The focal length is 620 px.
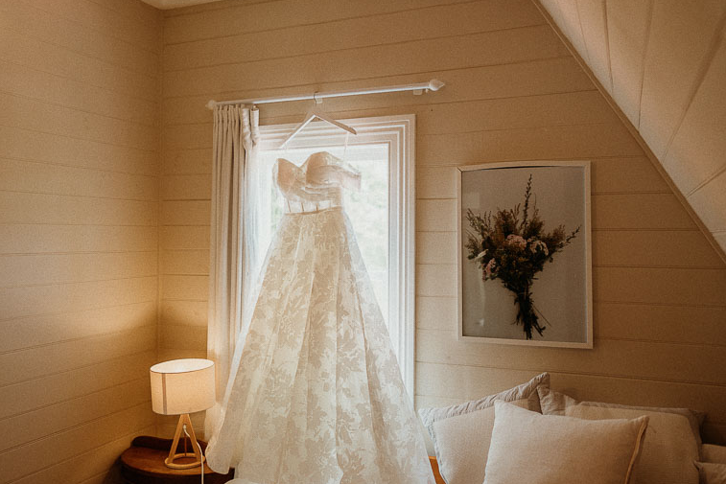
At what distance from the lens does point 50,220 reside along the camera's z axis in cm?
265

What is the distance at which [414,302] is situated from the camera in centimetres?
276

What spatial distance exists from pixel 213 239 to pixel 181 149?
1.82 feet

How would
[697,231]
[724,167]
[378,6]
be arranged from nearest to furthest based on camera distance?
[724,167]
[697,231]
[378,6]

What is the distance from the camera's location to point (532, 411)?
2.25 meters

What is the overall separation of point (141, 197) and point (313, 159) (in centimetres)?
115

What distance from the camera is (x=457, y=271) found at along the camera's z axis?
8.75ft

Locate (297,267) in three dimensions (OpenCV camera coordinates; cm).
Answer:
(-27, 11, 258)

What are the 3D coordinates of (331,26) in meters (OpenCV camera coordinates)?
(-0.15, -1.04, 2.93)

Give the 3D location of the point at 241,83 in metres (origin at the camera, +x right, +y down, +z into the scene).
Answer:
(-0.62, -0.81, 3.12)

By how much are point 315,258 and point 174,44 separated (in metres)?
1.59

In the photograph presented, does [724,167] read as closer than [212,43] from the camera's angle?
Yes

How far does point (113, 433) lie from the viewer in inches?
119

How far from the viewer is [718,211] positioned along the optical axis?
1.65m

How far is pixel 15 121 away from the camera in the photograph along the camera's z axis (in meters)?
2.48

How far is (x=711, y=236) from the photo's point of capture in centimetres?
228

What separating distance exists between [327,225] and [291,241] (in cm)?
19

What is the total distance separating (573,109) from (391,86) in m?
0.78

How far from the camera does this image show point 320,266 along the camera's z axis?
2.51 meters

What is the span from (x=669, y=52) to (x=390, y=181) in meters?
1.96

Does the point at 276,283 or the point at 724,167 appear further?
the point at 276,283

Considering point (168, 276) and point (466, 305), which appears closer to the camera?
point (466, 305)

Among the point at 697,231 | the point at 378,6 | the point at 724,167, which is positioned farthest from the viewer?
the point at 378,6
